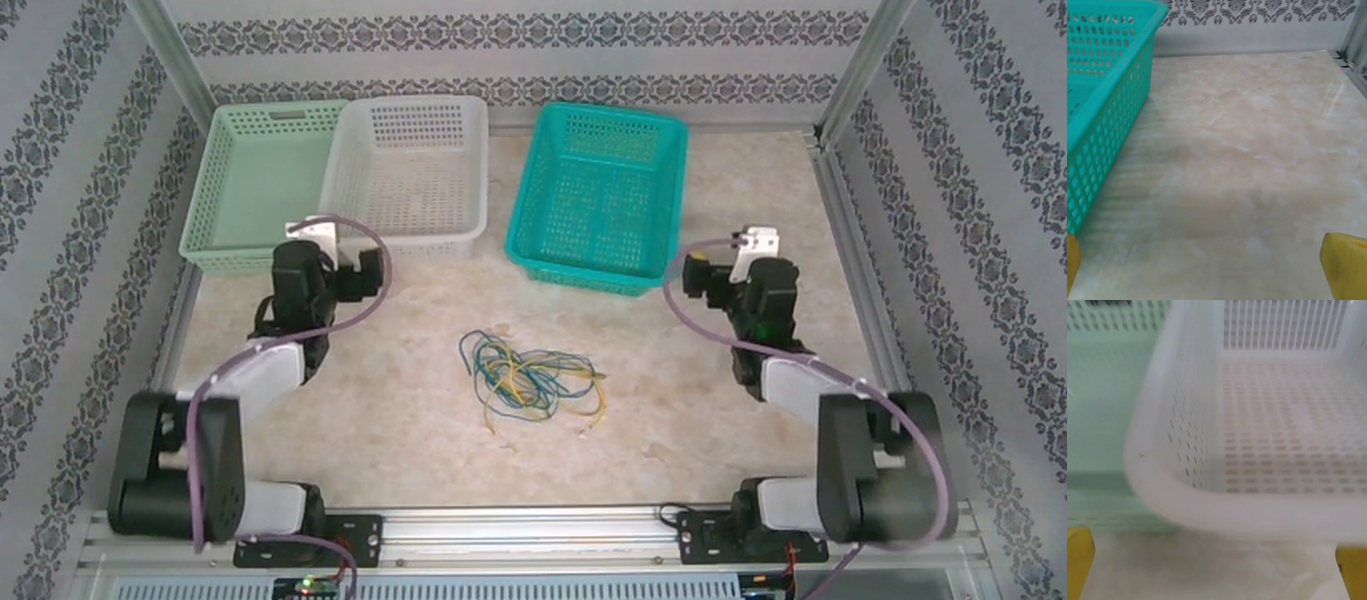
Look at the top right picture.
how far away is the spot at pixel 1300,252 from the camera in this shot
Use centimetres.
20.0 cm.

Give the depth of the teal basket at 1093,156 relative to the camera. Use centimetres.
18.8 cm.

Distance from the teal basket at 1093,156 to the spot at pixel 1364,148? Use centimetres.
27.6 cm.

What depth does the camera see the spot at pixel 1291,129 at? Use centimetres.
29.6 cm.

How far from the camera would you say the spot at pixel 1082,181 is? Use centimetres.
17.9 cm.

